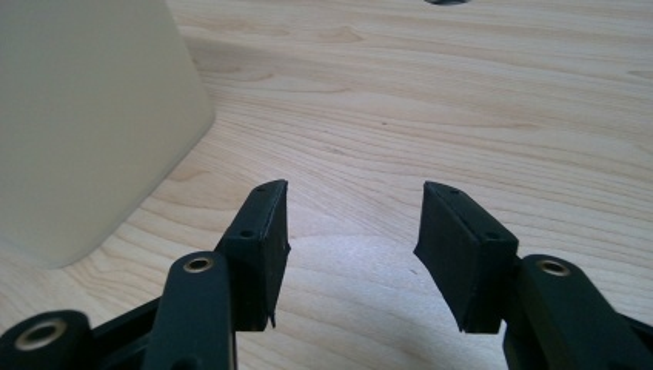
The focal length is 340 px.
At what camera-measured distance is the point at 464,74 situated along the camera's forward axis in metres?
0.219

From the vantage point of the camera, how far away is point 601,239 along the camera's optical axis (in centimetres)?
13.9

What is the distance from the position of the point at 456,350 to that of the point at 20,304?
20.6cm

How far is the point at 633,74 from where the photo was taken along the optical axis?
0.194 metres

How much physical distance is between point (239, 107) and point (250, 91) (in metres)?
0.017

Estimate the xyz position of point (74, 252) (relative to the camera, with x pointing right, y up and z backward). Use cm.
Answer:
(-13.0, -3.5, -17.2)

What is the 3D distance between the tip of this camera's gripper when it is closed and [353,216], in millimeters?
54

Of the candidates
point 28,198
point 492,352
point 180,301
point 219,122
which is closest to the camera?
point 180,301

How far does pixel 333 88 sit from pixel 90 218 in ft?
0.537

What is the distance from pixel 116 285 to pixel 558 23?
0.324 metres

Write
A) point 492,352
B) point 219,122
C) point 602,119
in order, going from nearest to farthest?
point 492,352, point 602,119, point 219,122

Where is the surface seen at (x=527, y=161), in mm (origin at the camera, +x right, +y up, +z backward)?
(102, 12, -169)

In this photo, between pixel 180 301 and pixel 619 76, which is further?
pixel 619 76

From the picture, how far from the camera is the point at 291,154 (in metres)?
0.199

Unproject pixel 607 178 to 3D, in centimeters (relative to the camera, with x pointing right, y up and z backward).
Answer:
(13.2, 0.3, -15.6)

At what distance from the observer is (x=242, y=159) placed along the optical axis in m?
0.204

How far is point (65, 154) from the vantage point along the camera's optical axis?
152 mm

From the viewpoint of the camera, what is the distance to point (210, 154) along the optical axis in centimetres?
21.1

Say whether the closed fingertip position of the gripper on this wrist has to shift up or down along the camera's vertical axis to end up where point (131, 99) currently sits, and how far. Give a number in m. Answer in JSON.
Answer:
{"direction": "up", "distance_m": 0.050}

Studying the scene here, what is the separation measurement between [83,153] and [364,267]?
14.3 cm

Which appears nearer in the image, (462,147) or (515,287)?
(515,287)

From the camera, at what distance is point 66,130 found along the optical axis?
0.491 ft

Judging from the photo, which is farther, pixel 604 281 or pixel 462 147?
pixel 462 147

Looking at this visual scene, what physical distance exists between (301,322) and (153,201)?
0.382 ft

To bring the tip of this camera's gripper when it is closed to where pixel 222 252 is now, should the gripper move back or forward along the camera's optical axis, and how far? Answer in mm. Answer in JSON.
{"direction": "back", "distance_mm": 40}

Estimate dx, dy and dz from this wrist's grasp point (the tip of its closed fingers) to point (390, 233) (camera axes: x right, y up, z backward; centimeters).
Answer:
(2.1, -1.6, -4.5)

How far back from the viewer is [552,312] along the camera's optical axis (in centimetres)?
5.5
